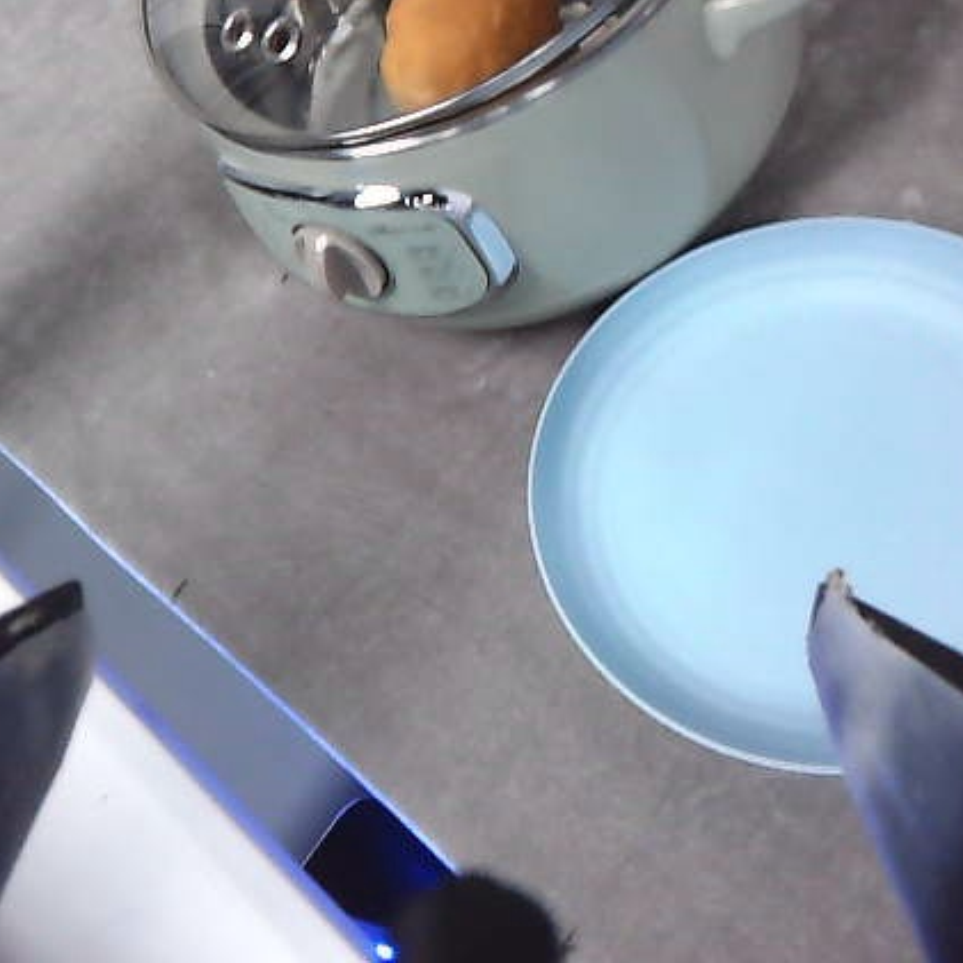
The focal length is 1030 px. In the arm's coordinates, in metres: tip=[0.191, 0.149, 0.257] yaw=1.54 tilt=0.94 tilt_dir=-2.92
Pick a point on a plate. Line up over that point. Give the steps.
Plate: at (842, 472)
Going straight down, the gripper lands at: (687, 860)
Offset right in the picture ≈ 0.070 m
Offset up in the picture ≈ 0.125 m
Picture right, in the arm's axes = (cos(yaw), sin(yaw)) = (cos(1.54), sin(1.54)) = (0.031, 1.000)
Picture up, in the arm's axes = (-sin(yaw), cos(yaw)) = (-1.000, 0.031)
Move = offset right × picture right + offset up × picture up = 0.070 × (0.031, 1.000) + 0.125 × (-1.000, 0.031) = (-0.123, 0.074) m
Target = tip + move = (0.191, 0.149) + (-0.123, 0.074) = (0.068, 0.223) m
Length of the move = √((-0.123)² + 0.074²) = 0.144 m
Lined up already (within 0.02 m)? 0.144 ≥ 0.02, so no
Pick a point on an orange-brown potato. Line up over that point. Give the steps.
Orange-brown potato: at (467, 8)
Going straight down, the gripper lands at: (687, 860)
Offset right in the picture ≈ -0.039 m
Offset up in the picture ≈ 0.286 m
Picture right, in the arm's axes = (cos(yaw), sin(yaw)) = (cos(1.54), sin(1.54)) = (0.031, 1.000)
Picture up, in the arm's axes = (-sin(yaw), cos(yaw)) = (-1.000, 0.031)
Move = offset right × picture right + offset up × picture up = -0.039 × (0.031, 1.000) + 0.286 × (-1.000, 0.031) = (-0.287, -0.030) m
Target = tip + move = (0.191, 0.149) + (-0.287, -0.030) = (-0.096, 0.119) m
Length of the move = √((-0.287)² + (-0.030)²) = 0.289 m
Lined up already (within 0.02 m)? 0.289 ≥ 0.02, so no
